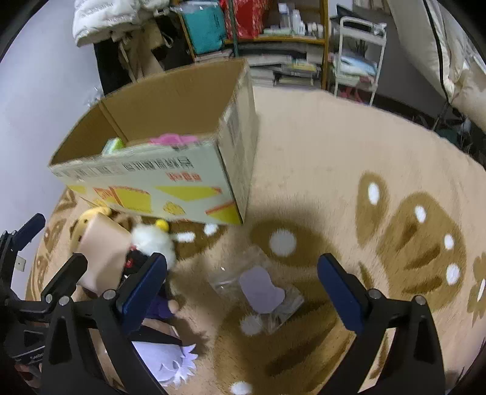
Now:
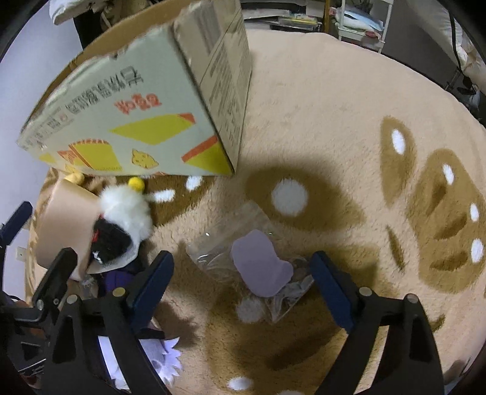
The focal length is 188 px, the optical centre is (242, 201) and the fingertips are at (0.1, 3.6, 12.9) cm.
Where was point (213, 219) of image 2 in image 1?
[225, 257]
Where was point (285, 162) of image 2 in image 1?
[280, 216]
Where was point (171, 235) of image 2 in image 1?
[191, 267]
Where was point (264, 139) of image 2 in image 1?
[265, 198]
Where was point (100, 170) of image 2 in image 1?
[130, 209]
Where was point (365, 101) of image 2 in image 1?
[348, 160]
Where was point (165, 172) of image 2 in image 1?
[189, 219]
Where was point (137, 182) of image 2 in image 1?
[164, 224]
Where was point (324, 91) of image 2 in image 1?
[315, 154]
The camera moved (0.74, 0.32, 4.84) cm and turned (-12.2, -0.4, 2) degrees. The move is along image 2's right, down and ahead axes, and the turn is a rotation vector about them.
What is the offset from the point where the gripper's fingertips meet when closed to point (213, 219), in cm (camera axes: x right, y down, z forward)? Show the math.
Same point in image 1: (225, 257)
Lens distortion: small
Corrected for the turn = (225, 257) rotated by (12.2, 0.4, -2) degrees = (228, 216)
Disparity in x = 228 − 213 = 15 px
Pixels from centre = 228 − 242 = -14 px
Depth = (focal length × move right − pixels from centre × move ahead) ÷ disparity = (188 × 0.74 − (-14) × 4.84) ÷ 15 = (139.12 − (-67.76)) ÷ 15 = 206.88 ÷ 15 = 13.8 cm
Right of the camera = (x − centre x) × depth ÷ focal length = (213 − 242) × 13.8 ÷ 188 = -2.1 cm
Down from the camera = (y − centre y) × depth ÷ focal length = (219 − 201) × 13.8 ÷ 188 = 1.3 cm
From the fingertips = (right, down, depth) − fingertips = (-2.1, 1.3, 13.8) − (0.1, 3.6, 12.9) = (-2.2, -2.3, 0.9) cm
Between the fingers? no
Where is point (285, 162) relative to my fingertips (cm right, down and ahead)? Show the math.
Same point in image 1: (280, 216)
Lens distortion: too large to triangulate
Depth ≈ 13.8 cm
Right of the camera ≈ 3.3 cm
Down from the camera ≈ -3.0 cm
From the fingertips = (right, down, depth) − fingertips = (3.3, -3.0, 13.8) − (0.1, 3.6, 12.9) = (3.2, -6.6, 0.9) cm
Between the fingers? no
